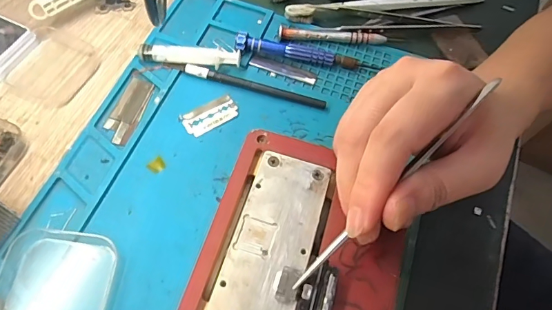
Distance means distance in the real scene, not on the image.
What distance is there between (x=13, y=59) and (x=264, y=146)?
0.235 m

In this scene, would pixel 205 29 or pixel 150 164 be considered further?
pixel 205 29

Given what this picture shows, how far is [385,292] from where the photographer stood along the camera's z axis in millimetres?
208

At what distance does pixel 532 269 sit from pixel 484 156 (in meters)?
0.405

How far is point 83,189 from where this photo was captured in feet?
0.922

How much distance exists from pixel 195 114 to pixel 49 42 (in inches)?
5.84

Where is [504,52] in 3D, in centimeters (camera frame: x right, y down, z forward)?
(16.5, -7.5, 29.5)

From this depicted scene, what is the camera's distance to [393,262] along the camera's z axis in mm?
214

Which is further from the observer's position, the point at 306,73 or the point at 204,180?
the point at 306,73

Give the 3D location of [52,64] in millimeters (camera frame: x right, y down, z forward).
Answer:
(-187, -76, 336)

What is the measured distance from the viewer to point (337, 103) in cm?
32.8

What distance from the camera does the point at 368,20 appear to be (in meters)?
0.367

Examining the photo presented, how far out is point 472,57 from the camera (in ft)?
1.170

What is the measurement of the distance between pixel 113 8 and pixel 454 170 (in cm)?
32.2

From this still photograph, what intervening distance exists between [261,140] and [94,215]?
126 mm

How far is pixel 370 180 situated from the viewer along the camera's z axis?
0.183 metres

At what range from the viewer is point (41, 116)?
1.026 feet

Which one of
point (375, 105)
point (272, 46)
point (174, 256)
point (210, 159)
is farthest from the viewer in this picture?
point (272, 46)

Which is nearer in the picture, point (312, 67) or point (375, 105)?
point (375, 105)

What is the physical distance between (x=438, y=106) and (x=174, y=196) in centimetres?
18.2

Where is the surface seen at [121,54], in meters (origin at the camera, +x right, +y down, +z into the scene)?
(-0.130, -0.085, 0.339)

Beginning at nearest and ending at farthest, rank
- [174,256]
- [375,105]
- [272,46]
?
1. [375,105]
2. [174,256]
3. [272,46]

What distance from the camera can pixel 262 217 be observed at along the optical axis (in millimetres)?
220
